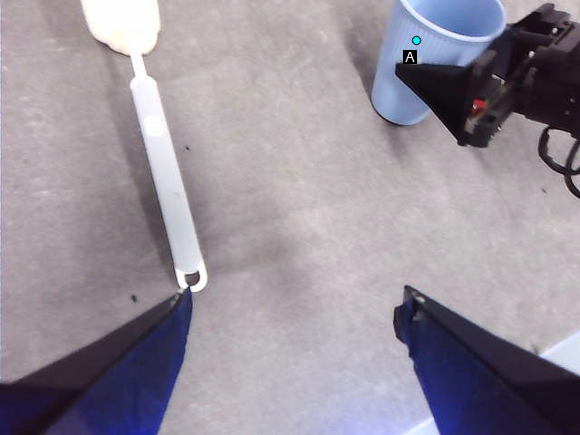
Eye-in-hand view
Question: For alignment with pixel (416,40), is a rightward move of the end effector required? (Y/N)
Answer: Y

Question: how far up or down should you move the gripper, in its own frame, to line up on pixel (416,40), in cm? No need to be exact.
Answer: up: 9 centimetres

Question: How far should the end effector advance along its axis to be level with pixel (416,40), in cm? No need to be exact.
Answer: 21 centimetres

